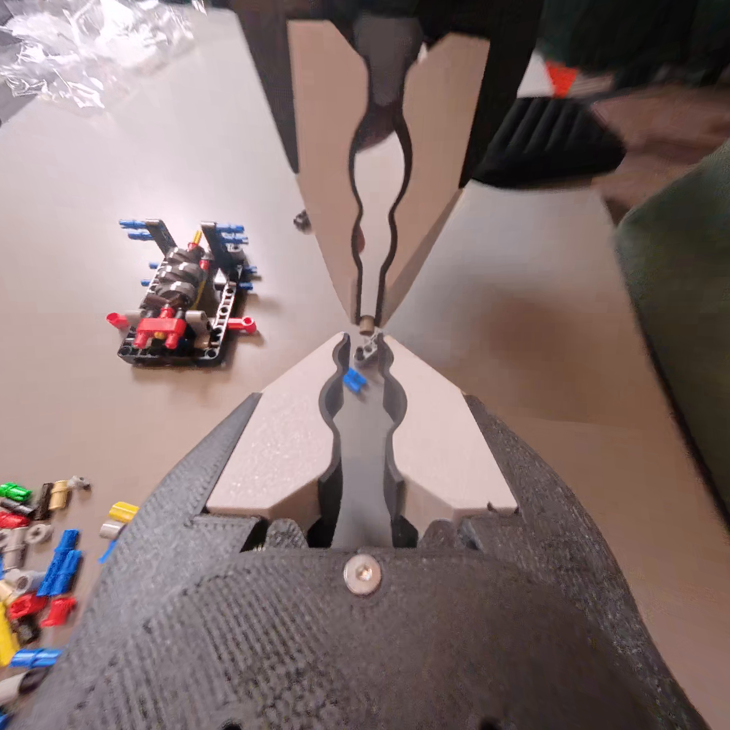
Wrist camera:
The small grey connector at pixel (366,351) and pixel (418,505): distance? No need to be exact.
approx. 5 inches

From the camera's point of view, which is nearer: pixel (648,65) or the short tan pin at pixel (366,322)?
the short tan pin at pixel (366,322)

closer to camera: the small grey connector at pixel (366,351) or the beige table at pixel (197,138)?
the small grey connector

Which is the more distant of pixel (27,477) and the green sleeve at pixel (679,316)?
the green sleeve at pixel (679,316)

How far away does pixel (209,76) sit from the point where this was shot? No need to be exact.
approx. 14 inches

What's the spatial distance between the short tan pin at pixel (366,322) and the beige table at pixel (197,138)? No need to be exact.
approx. 12 inches

